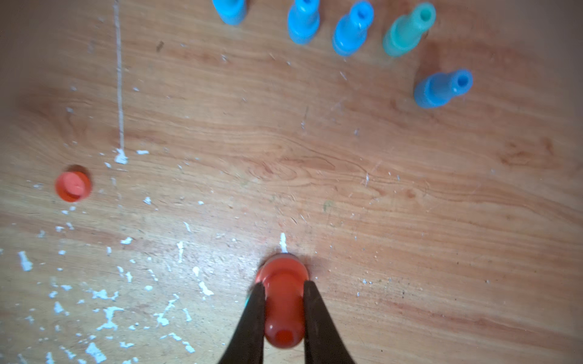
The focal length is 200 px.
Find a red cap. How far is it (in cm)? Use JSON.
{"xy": [71, 183], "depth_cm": 19.1}
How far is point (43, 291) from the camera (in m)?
0.20
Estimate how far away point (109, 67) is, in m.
0.18
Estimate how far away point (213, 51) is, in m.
0.18
